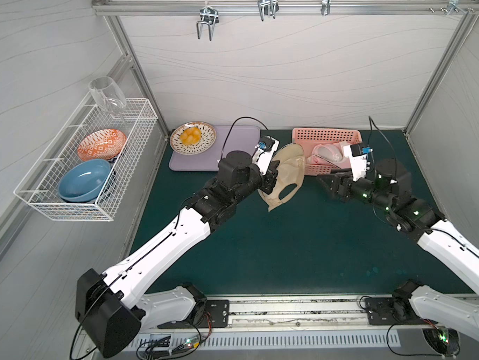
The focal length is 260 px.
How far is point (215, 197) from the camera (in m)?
0.548
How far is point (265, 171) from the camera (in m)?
0.636
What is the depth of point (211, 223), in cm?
50.3
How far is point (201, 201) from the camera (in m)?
0.529
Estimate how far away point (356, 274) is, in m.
0.825
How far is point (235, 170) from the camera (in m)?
0.522
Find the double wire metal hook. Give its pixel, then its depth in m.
(209, 15), 0.794 m
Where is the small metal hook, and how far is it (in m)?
(325, 9), 0.794 m
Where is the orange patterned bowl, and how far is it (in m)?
(105, 143), 0.725 m
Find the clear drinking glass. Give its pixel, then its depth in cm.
(112, 100), 69.8 cm
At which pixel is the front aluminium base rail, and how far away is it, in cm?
(333, 314), 76.2 cm
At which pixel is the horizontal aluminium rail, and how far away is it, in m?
(191, 8), 0.794 m
